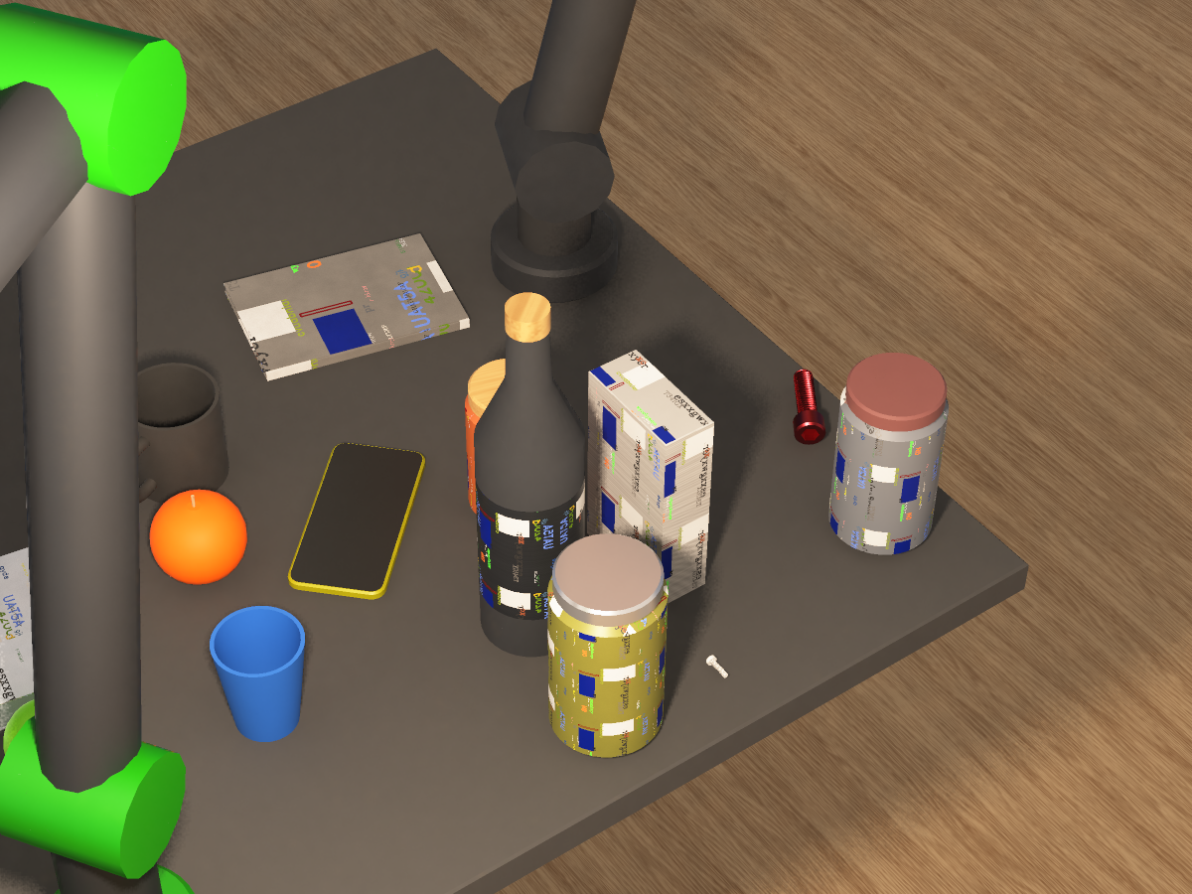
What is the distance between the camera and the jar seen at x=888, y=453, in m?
1.78

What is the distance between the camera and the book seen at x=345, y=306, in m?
2.05

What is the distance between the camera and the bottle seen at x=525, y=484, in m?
1.66

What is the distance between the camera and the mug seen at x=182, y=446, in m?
1.85

